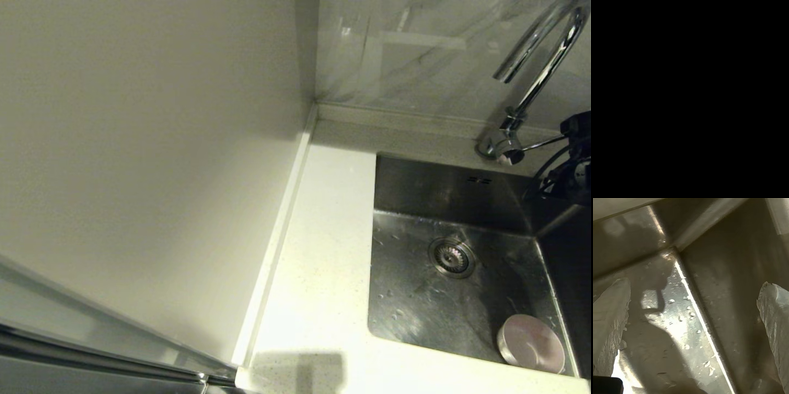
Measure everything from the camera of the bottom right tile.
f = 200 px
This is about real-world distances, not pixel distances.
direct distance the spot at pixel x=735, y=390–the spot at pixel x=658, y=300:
9.2 in.
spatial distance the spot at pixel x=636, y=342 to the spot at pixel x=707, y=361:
5.4 in.
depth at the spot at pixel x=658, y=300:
13.3 in.
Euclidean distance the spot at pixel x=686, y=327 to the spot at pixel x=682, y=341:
1.0 in.
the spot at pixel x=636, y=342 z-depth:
13.1 in.
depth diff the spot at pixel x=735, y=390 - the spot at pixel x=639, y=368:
2.1 in.
